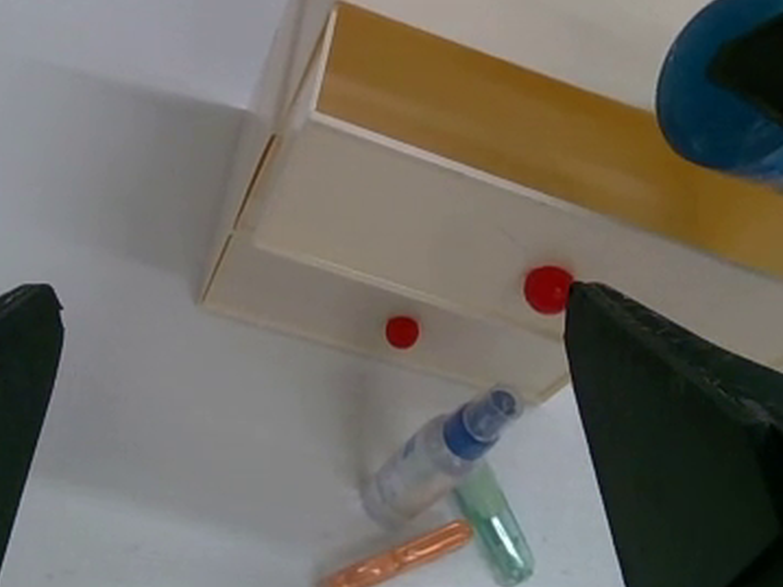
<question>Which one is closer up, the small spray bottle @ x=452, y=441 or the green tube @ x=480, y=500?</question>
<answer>The small spray bottle is closest.</answer>
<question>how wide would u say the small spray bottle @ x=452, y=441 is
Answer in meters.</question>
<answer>Just about 0.028 meters.</answer>
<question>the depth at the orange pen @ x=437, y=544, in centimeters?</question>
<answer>That's 44.0 centimeters.</answer>
